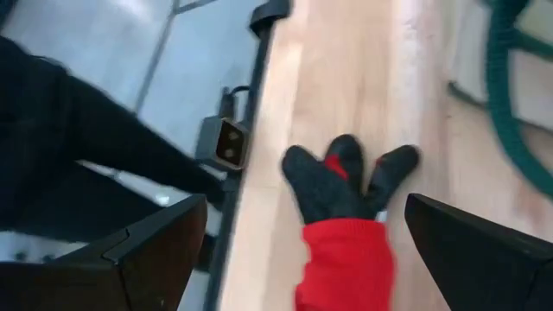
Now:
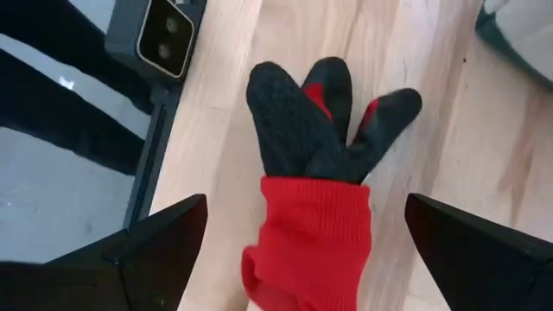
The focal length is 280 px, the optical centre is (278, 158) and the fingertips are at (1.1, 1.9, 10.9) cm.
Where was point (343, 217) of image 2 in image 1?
[363, 245]
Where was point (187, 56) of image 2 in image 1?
[242, 154]
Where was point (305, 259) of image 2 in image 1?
[338, 282]
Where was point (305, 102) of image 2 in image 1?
[321, 166]
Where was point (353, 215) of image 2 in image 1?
[372, 243]
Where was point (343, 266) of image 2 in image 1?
[371, 285]
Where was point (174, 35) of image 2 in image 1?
[234, 142]
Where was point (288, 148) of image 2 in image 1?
[313, 200]
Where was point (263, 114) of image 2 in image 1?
[293, 179]
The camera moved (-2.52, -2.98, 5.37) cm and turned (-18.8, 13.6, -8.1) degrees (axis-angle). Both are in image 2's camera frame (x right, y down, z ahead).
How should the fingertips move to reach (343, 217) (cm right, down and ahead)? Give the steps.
In image 1: (363, 245)
Lens distortion: small
With the camera's turn undone = (363, 245) rotated by (18.8, -13.6, 8.1) degrees = (286, 155)
Shift in y = 155 - 217 = -62 px
Pixels from centre = 155 - 158 = -3 px
Depth = (focal length · move down - pixels from centre · move ahead) / shift = (280 · (-2.98) - (-3) · 5.37) / (-62) = (-834.4 - (-16.11)) / (-62) = -818.29 / (-62) = 13.2 cm
Right of the camera = (x - centre x) · depth / focal length = (343 - 278) · 13.2 / 280 = 3.1 cm
Down from the camera = (y - centre y) · depth / focal length = (217 - 158) · 13.2 / 280 = 2.8 cm
From the fingertips = (right, down, depth) - fingertips = (3.1, 2.8, 13.2) - (1.1, 1.9, 10.9) = (2.0, 0.9, 2.3) cm
Between the fingers? no
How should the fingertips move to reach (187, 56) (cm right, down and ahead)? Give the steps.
In image 1: (242, 154)
Lens distortion: small, but the point shifts too little to triangulate reliably
Estimated depth ≈ 20.5 cm
Right of the camera = (x - centre x) · depth / focal length = (187 - 278) · 20.5 / 280 = -6.7 cm
Down from the camera = (y - centre y) · depth / focal length = (56 - 158) · 20.5 / 280 = -7.5 cm
From the fingertips = (right, down, depth) - fingertips = (-6.7, -7.5, 20.5) - (1.1, 1.9, 10.9) = (-7.8, -9.4, 9.6) cm
Between the fingers? no
